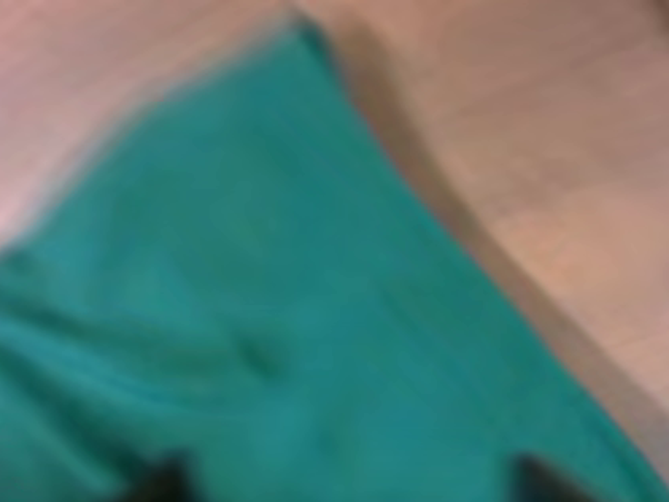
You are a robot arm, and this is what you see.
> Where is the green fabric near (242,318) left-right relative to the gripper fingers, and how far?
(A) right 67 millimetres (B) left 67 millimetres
(B) left 67 millimetres
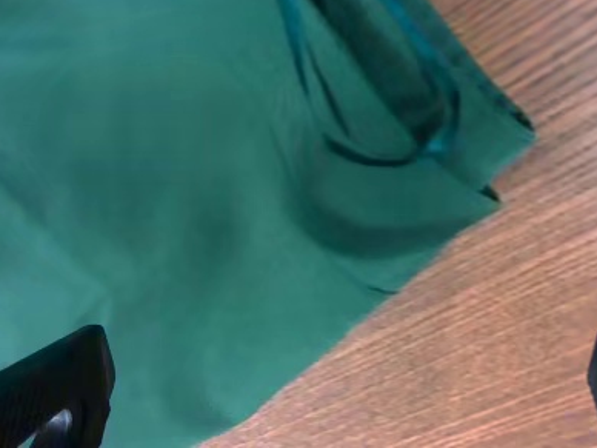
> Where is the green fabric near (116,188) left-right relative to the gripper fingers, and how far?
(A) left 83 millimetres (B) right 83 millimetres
(A) left 83 millimetres
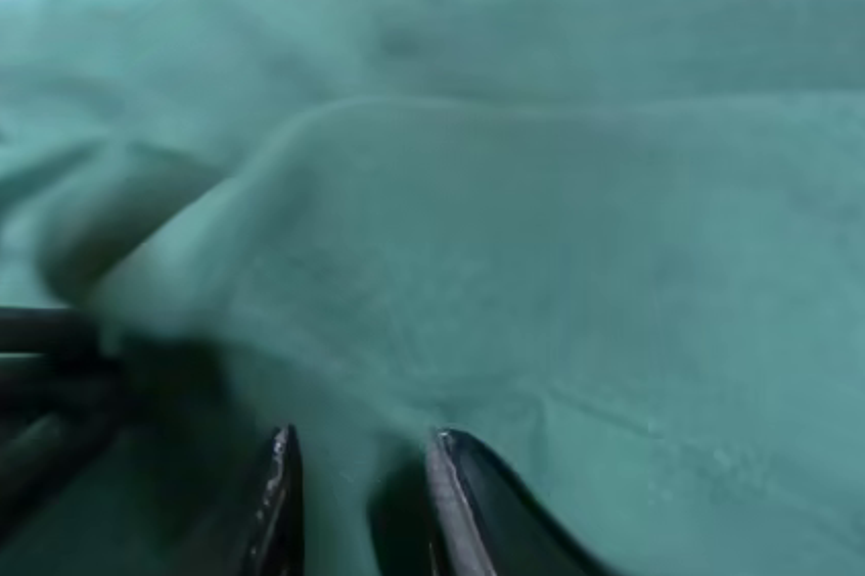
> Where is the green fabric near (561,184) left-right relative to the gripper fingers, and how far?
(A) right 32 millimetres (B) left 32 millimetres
(A) right 32 millimetres
